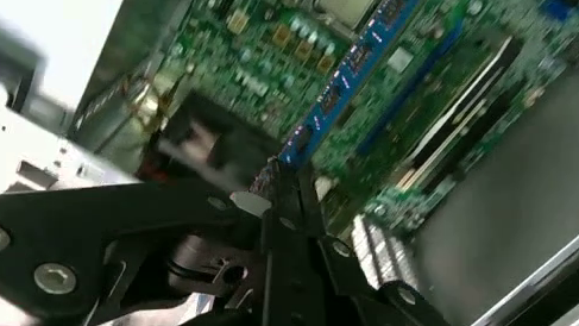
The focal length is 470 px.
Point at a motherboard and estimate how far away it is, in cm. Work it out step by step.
Position in the image: (447, 44)
Edge pixels: (161, 88), (545, 88)
Apparent span = 545 - 161 = 384 px
Actual span: about 27.1 cm
Depth = focal length * actual span / apparent span = 470 * 27.1 / 384 = 33.2 cm
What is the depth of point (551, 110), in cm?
32.1
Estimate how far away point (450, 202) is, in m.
0.376
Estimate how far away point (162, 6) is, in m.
0.281
